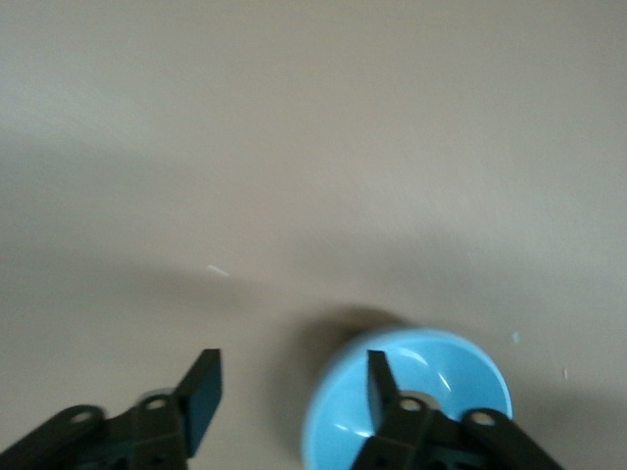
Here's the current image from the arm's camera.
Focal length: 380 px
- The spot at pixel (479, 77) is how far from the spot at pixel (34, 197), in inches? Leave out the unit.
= 12.0
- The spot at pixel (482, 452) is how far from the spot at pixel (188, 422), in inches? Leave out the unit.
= 3.3
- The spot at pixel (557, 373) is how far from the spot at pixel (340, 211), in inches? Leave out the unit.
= 8.8
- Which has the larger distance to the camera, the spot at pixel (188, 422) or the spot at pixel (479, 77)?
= spot at pixel (479, 77)
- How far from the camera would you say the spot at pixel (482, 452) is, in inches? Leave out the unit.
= 3.7
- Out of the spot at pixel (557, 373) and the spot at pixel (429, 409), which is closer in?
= spot at pixel (429, 409)
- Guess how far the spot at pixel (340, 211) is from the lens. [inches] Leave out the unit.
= 10.4
